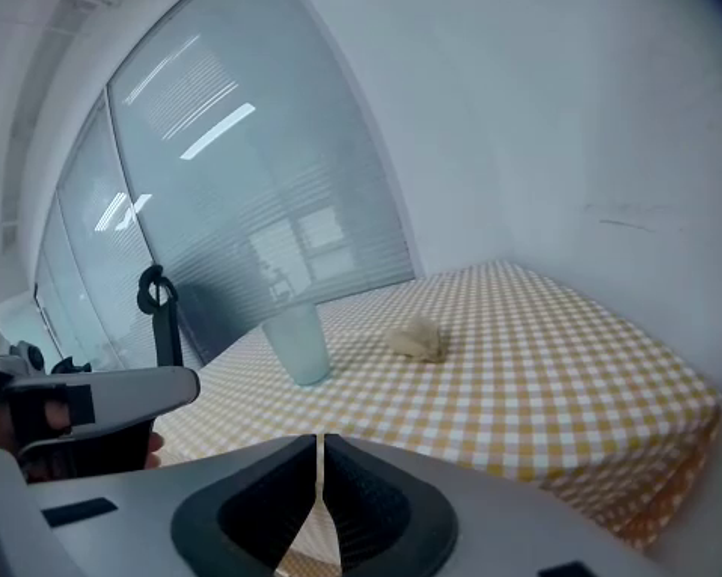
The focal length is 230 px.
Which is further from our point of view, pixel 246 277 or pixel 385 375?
pixel 246 277

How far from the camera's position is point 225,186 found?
27.99 inches

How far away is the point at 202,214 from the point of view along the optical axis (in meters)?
0.751

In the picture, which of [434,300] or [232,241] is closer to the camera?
[434,300]

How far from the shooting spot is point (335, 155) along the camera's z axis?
0.645 m

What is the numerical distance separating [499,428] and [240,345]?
2.014 ft

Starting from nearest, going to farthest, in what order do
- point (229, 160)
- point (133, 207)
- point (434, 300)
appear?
point (434, 300)
point (229, 160)
point (133, 207)

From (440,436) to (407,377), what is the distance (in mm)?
93

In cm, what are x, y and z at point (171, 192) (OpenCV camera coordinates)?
(-76.9, -44.3, 74.1)

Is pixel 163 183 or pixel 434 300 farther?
pixel 163 183

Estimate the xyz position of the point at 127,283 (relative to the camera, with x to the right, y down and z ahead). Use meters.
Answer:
(-1.298, -0.081, 0.892)

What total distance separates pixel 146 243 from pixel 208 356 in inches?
25.64

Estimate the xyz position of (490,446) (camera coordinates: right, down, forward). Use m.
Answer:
(0.104, 0.114, 0.141)

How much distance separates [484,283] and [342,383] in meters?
0.371

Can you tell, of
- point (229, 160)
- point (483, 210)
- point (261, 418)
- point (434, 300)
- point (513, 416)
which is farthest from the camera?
point (229, 160)

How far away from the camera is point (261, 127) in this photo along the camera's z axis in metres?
0.642

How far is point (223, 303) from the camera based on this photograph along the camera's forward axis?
0.845 meters

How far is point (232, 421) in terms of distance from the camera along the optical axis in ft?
0.786

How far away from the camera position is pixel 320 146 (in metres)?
0.642

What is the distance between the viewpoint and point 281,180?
2.251ft

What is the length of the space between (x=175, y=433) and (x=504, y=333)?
0.497 m

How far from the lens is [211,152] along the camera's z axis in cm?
68.2

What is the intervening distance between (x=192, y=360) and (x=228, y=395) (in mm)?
912
